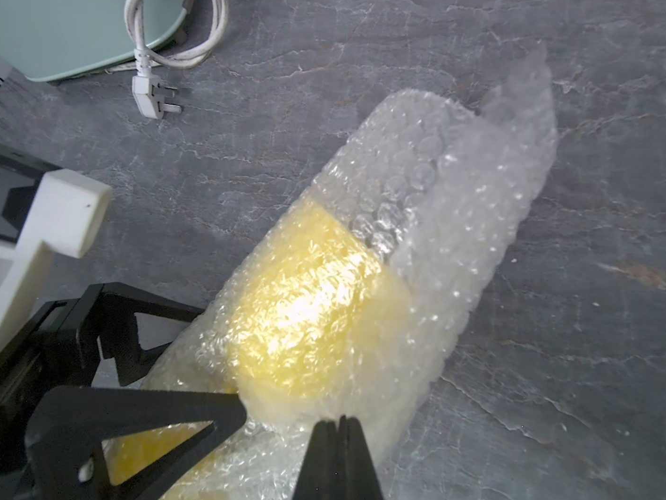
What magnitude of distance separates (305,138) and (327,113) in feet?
0.086

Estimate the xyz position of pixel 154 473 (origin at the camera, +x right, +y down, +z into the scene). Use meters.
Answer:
(-0.079, 0.092, 0.139)

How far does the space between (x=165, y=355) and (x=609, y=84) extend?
1.039 ft

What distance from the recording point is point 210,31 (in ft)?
1.089

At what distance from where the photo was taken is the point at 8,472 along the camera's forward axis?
116 mm

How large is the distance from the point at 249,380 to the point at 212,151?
21.4cm

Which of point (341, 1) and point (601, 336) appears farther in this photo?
point (341, 1)

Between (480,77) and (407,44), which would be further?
(407,44)

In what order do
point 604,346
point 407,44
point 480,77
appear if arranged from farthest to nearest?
point 407,44
point 480,77
point 604,346

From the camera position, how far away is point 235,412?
0.494 feet

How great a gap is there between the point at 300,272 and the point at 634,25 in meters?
0.272

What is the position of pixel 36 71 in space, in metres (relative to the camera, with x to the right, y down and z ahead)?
(-0.323, -0.180, 0.351)

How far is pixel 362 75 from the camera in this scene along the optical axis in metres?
0.265

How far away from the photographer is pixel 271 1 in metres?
0.317

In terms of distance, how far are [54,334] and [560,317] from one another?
0.270 m

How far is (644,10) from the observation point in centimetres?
21.2

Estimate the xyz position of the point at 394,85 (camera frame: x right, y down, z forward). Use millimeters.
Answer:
(49, -122, 254)

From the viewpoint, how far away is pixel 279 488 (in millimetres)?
151

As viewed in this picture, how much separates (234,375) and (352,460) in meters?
0.093

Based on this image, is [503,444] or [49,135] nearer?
[503,444]

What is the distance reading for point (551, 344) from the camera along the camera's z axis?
0.181 meters

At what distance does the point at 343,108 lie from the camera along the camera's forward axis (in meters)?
0.263

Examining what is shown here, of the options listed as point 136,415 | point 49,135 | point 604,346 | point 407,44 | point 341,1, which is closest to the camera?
point 136,415
